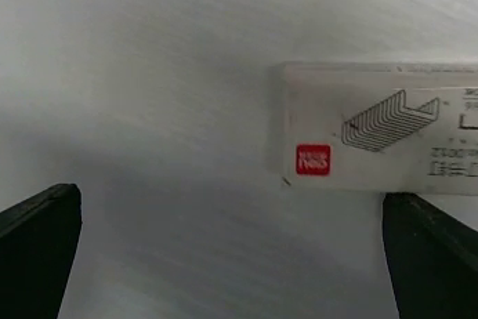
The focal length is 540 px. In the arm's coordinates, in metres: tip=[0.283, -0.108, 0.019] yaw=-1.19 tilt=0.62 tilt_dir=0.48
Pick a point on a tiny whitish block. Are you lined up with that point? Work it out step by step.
Tiny whitish block: pixel (393, 127)
Going straight down, the gripper lands at: (231, 187)
Gap right in the image ≈ 0.041 m
Gap up in the image ≈ 0.024 m
Image right, in the arm's axes = (cos(yaw), sin(yaw)) = (cos(-1.19), sin(-1.19)) = (0.372, -0.928)
Image up, in the arm's axes = (-sin(yaw), cos(yaw)) = (0.928, 0.372)
Move = gap right * image right + gap up * image up = 0.041 * (0.372, -0.928) + 0.024 * (0.928, 0.372) = (0.038, -0.029) m
Goal = tip + move = (0.283, -0.108) + (0.038, -0.029) = (0.321, -0.137) m
Length of the move = sqrt(0.038^2 + (-0.029)^2) = 0.048 m
Lined up (within 0.02 m)? 0.048 >= 0.02, so no
